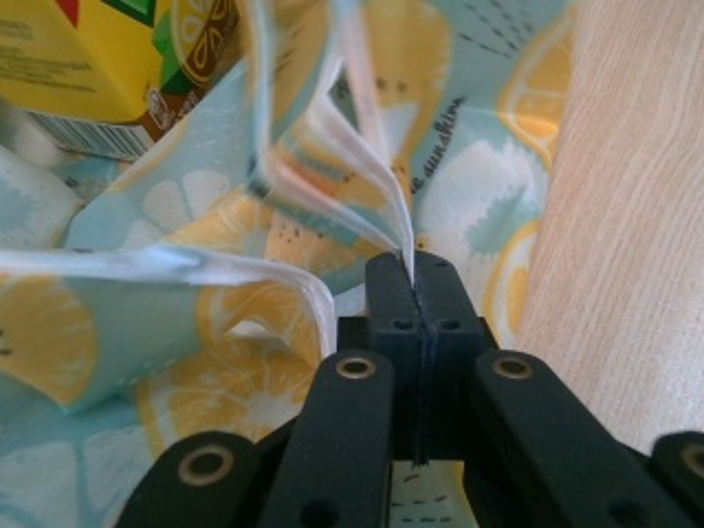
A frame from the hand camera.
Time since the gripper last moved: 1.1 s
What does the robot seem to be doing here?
Handling a fruit-patterned fabric item's edge

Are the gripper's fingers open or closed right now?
The gripper is closed.

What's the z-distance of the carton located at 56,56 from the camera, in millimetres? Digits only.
101

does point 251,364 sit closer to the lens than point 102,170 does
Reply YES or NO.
YES

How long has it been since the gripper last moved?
1.1 seconds

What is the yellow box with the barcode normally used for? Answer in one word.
Packaging

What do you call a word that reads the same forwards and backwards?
A palindrome

